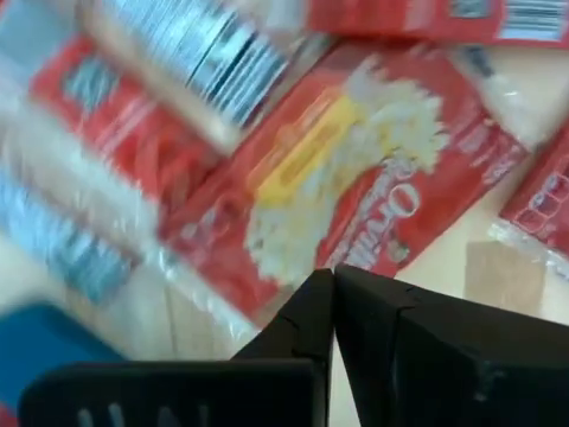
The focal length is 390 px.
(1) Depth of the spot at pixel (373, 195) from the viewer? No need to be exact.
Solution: Approx. 0.18 m.
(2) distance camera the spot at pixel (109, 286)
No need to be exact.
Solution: Approx. 0.20 m.
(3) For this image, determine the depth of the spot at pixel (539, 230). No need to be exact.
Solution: Approx. 0.19 m.
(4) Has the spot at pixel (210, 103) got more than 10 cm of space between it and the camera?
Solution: Yes.
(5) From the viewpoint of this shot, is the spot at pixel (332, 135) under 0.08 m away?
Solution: No.
